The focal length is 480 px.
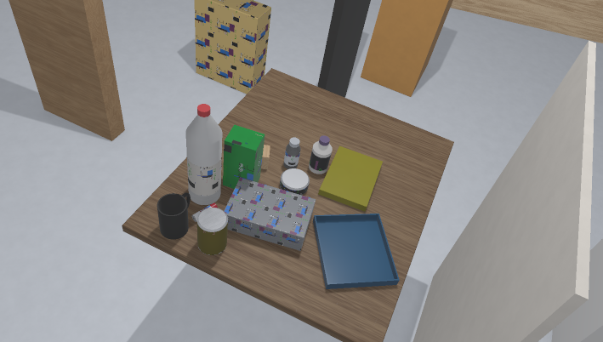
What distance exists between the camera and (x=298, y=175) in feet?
4.613

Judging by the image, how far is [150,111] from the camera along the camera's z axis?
2661 millimetres

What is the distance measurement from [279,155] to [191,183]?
1.063ft

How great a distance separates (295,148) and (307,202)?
0.184 metres

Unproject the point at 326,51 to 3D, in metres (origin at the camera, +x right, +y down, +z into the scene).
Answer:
(0.116, -0.559, 2.254)

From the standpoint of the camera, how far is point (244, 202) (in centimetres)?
127.7

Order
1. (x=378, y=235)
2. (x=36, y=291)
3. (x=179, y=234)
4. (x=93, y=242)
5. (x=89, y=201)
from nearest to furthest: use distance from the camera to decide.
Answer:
(x=179, y=234), (x=378, y=235), (x=36, y=291), (x=93, y=242), (x=89, y=201)

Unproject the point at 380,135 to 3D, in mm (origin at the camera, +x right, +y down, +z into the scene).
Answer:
(269, -120, 1632)

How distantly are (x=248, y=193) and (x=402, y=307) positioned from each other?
1089 millimetres

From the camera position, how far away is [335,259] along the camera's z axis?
4.155 ft

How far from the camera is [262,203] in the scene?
4.211 feet

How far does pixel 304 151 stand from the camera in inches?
60.24

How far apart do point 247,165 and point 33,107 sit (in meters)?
1.811

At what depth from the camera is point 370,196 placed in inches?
55.41

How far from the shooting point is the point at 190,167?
1.234 meters

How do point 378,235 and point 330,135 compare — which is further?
point 330,135

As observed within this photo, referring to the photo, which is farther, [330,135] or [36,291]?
[36,291]
